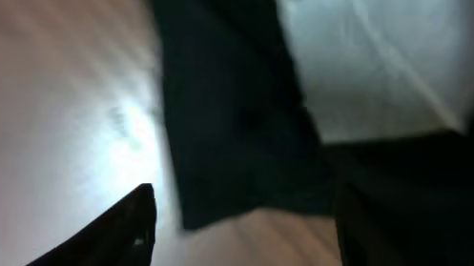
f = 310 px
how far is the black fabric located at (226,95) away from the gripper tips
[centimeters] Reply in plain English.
Roughly 7.1 cm.
